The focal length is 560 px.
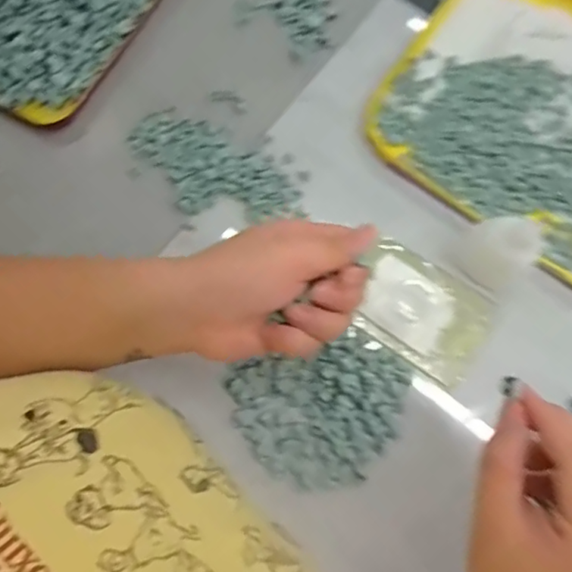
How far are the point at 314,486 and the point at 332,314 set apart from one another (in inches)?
5.30

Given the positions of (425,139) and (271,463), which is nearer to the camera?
(271,463)

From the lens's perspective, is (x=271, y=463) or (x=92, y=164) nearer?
(x=271, y=463)

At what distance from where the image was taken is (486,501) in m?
0.273

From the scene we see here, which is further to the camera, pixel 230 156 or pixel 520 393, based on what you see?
pixel 230 156

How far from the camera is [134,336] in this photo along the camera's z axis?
309 mm

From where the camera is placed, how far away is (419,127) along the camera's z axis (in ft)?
1.384

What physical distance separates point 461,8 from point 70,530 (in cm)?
44.4

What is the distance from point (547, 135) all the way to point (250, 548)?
355mm

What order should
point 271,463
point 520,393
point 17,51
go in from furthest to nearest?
point 17,51 → point 271,463 → point 520,393

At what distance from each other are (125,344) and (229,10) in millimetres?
295

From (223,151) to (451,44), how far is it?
204 mm

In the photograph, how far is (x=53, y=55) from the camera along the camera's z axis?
41.4 cm

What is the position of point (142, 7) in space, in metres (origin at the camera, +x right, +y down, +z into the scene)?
(-0.117, -0.226, 0.429)

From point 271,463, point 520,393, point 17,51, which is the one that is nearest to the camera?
point 520,393

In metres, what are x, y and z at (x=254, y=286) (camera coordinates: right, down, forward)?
(-0.017, -0.001, 0.291)

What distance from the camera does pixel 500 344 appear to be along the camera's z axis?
431 millimetres

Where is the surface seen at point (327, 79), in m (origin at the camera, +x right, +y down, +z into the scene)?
(0.033, -0.167, 0.437)

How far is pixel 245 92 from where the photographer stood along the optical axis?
0.431 metres

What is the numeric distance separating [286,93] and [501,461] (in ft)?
0.996

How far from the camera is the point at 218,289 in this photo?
0.954 feet

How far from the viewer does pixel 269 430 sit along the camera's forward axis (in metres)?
0.383

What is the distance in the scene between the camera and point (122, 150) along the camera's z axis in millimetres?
428
